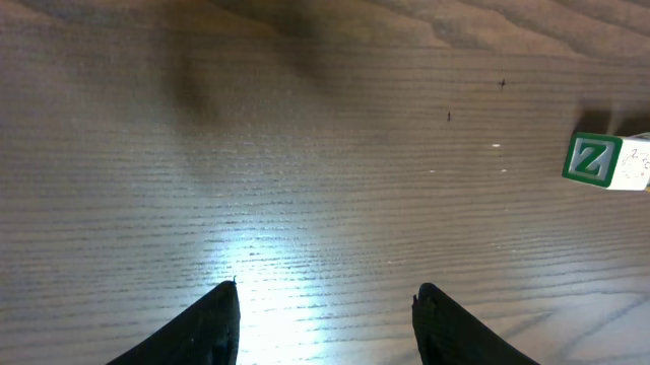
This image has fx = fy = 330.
* **fingertip-to-green-faced cube at (607, 158) lateral offset (centimeters; use signs: + is right):** +16
